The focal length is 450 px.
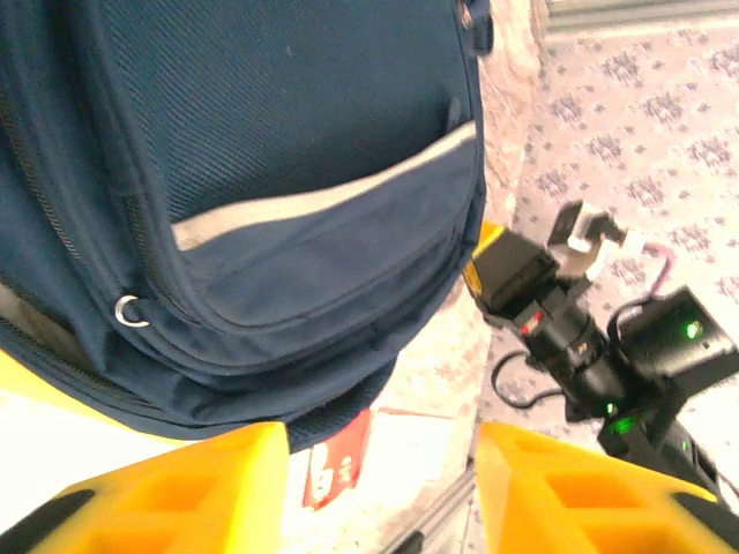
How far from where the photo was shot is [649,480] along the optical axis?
66 mm

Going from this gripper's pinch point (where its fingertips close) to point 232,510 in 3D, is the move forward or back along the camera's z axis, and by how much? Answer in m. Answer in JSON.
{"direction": "back", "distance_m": 0.031}

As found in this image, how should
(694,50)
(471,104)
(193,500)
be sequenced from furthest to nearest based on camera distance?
(694,50) > (471,104) > (193,500)

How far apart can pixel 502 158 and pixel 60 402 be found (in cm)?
54.3

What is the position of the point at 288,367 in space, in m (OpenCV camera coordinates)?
(-0.046, 0.047, 0.238)

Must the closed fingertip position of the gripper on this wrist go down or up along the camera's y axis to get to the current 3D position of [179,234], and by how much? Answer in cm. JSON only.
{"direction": "up", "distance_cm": 5.1}

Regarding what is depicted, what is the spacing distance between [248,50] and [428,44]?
0.476 ft

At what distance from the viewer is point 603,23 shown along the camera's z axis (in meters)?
0.654

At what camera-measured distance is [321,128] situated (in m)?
0.198

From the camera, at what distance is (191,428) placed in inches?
8.61

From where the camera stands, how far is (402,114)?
248 mm

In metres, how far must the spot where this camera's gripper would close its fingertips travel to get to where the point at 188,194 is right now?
0.116

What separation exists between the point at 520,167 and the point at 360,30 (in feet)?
1.625

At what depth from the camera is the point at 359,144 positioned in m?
0.220

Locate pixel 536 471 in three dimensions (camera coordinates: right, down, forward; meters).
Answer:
(0.025, 0.030, 0.069)

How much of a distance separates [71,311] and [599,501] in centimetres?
18.1

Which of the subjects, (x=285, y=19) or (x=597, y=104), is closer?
(x=285, y=19)

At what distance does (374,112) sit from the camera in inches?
8.93

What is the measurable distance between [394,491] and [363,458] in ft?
0.358

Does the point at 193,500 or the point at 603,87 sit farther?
the point at 603,87

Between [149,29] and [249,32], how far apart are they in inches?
1.38

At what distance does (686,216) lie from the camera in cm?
61.7

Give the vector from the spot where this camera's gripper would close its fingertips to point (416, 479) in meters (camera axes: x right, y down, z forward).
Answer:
(0.050, 0.217, 0.469)

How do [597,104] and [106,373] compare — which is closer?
[106,373]

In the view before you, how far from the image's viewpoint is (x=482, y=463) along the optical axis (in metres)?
0.089

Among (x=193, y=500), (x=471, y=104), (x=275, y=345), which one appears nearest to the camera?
(x=193, y=500)

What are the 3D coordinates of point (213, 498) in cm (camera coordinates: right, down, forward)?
(-2.3, 3.1, 6.2)
